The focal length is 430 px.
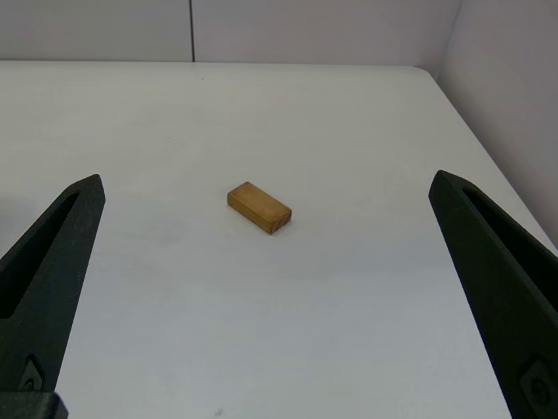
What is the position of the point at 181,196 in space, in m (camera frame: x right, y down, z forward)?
(-0.099, -0.014, 0.426)

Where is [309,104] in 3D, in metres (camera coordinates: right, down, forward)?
(0.040, -0.145, 0.605)

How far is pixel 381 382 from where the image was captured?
0.314 m

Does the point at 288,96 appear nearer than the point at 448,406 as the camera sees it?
No

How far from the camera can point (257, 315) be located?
33.8 cm

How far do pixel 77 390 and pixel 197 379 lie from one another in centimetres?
8.4

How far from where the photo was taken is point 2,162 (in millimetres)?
422

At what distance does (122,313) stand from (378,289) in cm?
21.4

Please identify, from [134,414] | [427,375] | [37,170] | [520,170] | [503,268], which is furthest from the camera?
[520,170]

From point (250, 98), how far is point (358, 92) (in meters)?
0.167

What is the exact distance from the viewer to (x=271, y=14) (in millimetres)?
627

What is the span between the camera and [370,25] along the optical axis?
663 millimetres

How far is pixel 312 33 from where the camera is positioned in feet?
2.150

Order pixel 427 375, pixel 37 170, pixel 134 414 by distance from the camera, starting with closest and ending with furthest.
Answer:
pixel 134 414, pixel 427 375, pixel 37 170

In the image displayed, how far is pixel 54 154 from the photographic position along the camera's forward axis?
1.466 ft

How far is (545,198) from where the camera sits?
0.507m

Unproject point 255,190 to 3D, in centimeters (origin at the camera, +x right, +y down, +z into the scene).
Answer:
(-2.4, -1.8, 42.0)

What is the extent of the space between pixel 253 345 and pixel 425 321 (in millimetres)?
142

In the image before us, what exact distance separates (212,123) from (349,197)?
0.196 m

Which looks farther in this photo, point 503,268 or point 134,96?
point 134,96

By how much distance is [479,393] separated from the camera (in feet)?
1.056

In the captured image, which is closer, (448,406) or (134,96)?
(448,406)

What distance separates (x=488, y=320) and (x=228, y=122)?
47.3 centimetres
